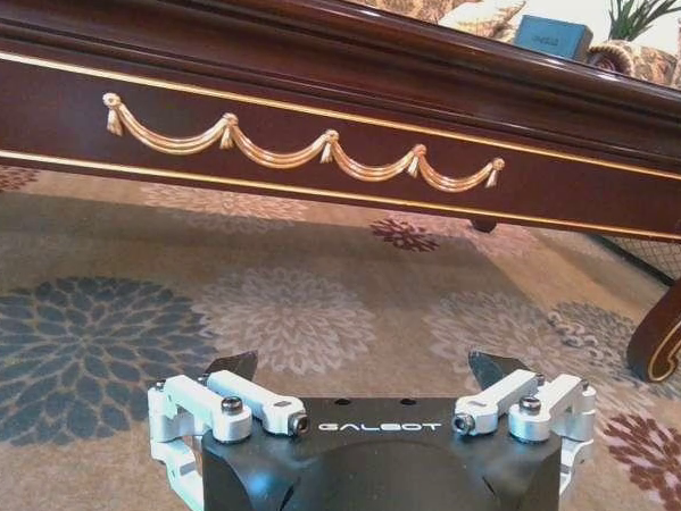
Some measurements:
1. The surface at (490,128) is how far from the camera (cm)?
approx. 58.3 cm
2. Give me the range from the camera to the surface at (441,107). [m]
approx. 0.554 m
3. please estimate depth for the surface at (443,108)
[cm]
approx. 55.5 cm
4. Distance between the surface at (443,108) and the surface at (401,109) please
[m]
approx. 0.055 m
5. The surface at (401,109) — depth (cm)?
approx. 54.6 cm
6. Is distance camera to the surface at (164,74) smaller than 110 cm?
yes
